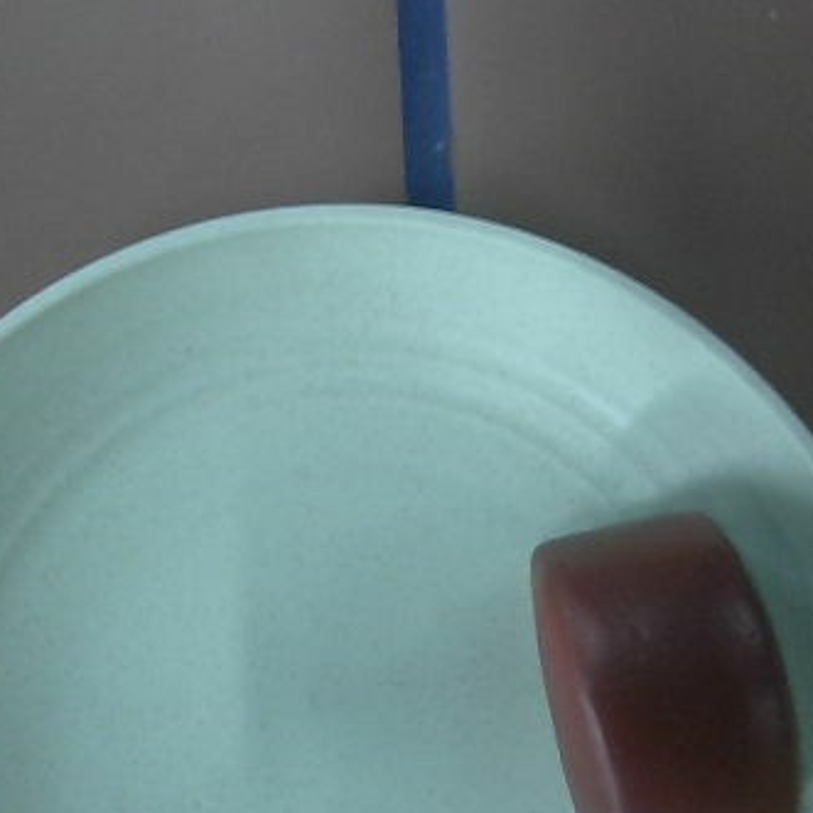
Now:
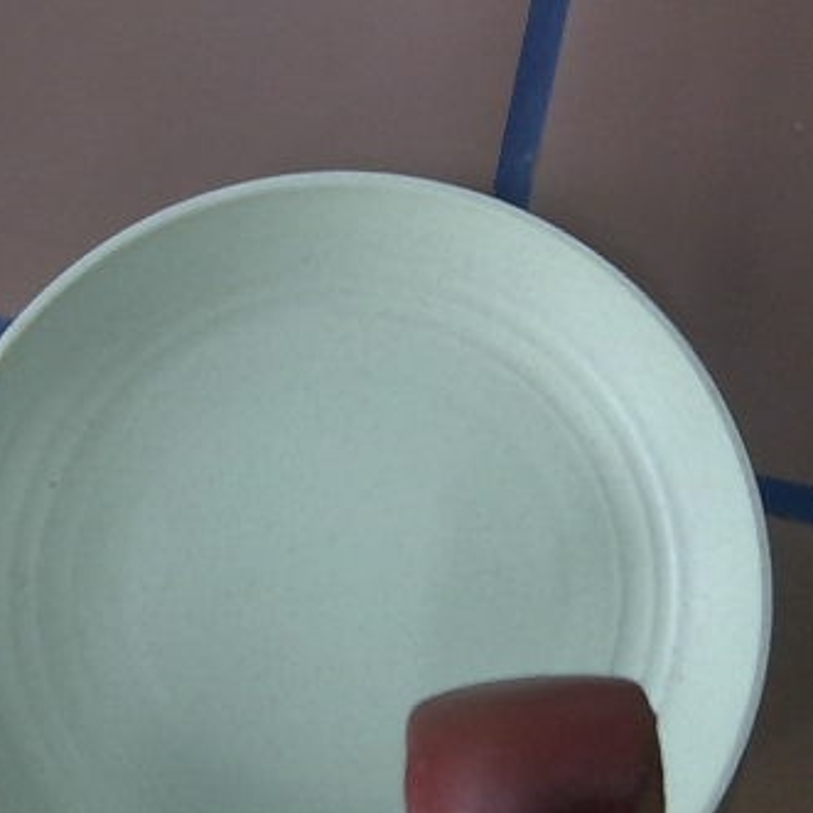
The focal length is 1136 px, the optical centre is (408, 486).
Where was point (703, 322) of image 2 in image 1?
[721, 293]
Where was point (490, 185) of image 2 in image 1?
[400, 192]
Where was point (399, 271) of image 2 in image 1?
[309, 332]
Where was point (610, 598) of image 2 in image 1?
hidden
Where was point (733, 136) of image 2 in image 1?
[694, 50]
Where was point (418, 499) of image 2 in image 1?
[412, 616]
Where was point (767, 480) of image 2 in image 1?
out of view
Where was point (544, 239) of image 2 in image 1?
[479, 241]
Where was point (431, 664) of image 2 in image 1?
out of view
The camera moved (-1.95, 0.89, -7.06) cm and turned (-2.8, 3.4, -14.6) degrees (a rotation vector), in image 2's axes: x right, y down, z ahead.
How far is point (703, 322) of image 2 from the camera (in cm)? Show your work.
Same point in image 1: (721, 293)
Lens distortion: small
Corrected for the turn = (721, 293) rotated by (2.8, -3.4, 14.6) degrees = (697, 316)
Parallax in x = 697 - 703 = -6 px, too small to triangulate
Estimated depth ≈ 29.8 cm
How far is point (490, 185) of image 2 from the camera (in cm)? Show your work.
Same point in image 1: (400, 192)
Lens distortion: small
Corrected for the turn = (400, 192) rotated by (2.8, -3.4, 14.6) degrees = (415, 131)
Parallax in x = 415 - 490 = -75 px
Pixels from centre = 415 - 408 = 7 px
Depth = (focal length × move right - pixels from centre × move ahead) / parallax = (1136 × (-1.95) - 7 × (-7.06)) / (-75) = (-2215.2 - (-49.42)) / (-75) = -2165.78 / (-75) = 28.9 cm
